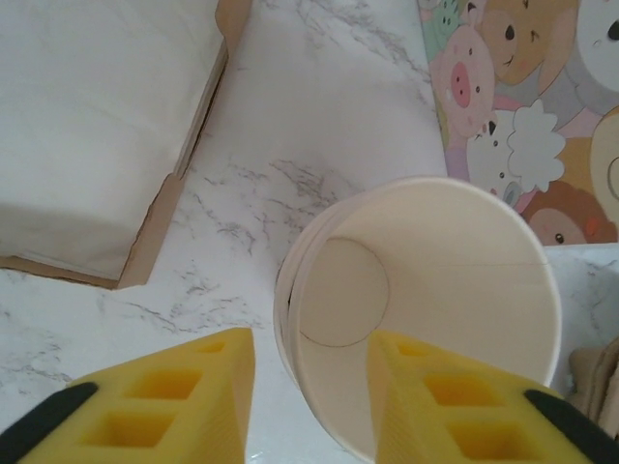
Which is nearer to us in this shot, the spot at pixel (x=499, y=118) or the spot at pixel (x=591, y=148)? Use a full sentence.
The spot at pixel (x=499, y=118) and the spot at pixel (x=591, y=148) differ in depth, and the closer of them is the spot at pixel (x=591, y=148).
Please determine whether the spot at pixel (x=319, y=166) is closer to the camera than the spot at pixel (x=584, y=53). Yes or no?
no
How much distance separates the camera from the spot at pixel (x=392, y=389)? No need to be exact. Use a full sentence.
The camera's distance to the spot at pixel (x=392, y=389) comes out to 7 cm.
is the spot at pixel (x=439, y=352) behind the spot at pixel (x=380, y=89) depth-wise
Yes or no?
no
Estimate the true distance between the spot at pixel (x=591, y=148) and the spot at pixel (x=380, y=89). No need to be exact. Use a full sentence.
Between the spot at pixel (x=591, y=148) and the spot at pixel (x=380, y=89), the distance is 14 cm.
